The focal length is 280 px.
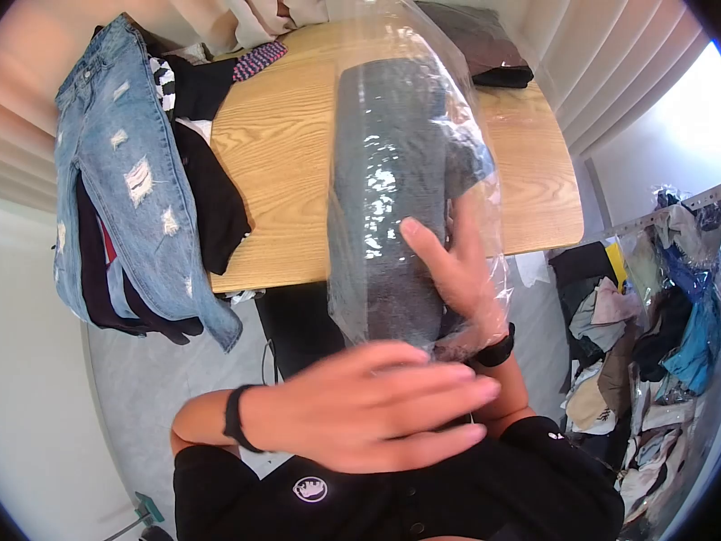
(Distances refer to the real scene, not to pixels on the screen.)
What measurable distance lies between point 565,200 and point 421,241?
353 millimetres

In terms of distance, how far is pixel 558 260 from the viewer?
0.951 metres

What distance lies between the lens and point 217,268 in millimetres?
389

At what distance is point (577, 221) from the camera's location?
0.367 metres

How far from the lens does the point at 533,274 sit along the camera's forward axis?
107.2cm

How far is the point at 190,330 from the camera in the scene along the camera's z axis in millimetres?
510

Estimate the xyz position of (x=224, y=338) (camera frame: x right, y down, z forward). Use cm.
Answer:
(-27.6, 14.1, 50.7)

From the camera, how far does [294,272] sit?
0.396m

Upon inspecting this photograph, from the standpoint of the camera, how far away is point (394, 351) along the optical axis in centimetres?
16.1

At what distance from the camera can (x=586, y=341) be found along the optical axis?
2.759 ft

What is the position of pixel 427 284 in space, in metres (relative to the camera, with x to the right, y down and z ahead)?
(0.061, 0.013, 0.247)

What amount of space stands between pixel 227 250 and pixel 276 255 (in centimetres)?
8.0

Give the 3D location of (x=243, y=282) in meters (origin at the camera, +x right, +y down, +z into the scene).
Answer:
(-0.180, 0.019, 0.399)

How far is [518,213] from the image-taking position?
37.8 centimetres

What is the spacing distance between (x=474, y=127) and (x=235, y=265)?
37.5 cm
